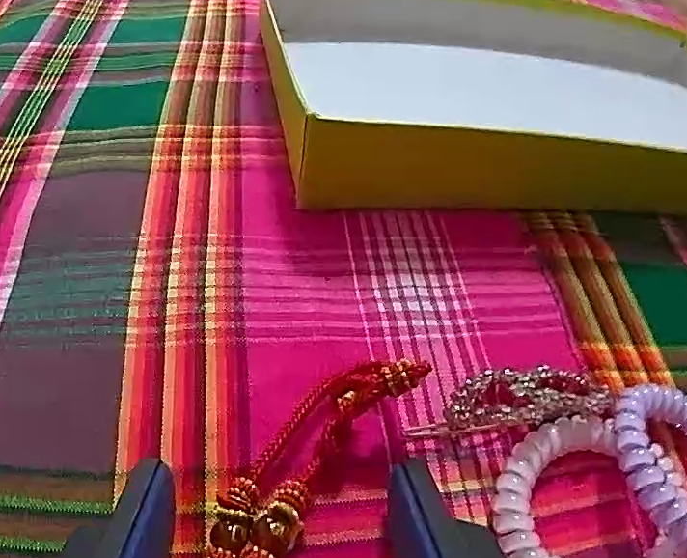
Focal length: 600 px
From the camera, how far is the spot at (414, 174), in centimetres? Approximately 18.3 cm
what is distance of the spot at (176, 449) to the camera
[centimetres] Approximately 12.8 cm
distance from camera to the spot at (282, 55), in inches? Approximately 7.9 in
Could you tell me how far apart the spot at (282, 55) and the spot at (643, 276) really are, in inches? Approximately 5.9 in
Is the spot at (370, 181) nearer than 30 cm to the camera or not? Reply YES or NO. YES
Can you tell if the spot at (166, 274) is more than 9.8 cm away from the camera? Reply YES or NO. YES
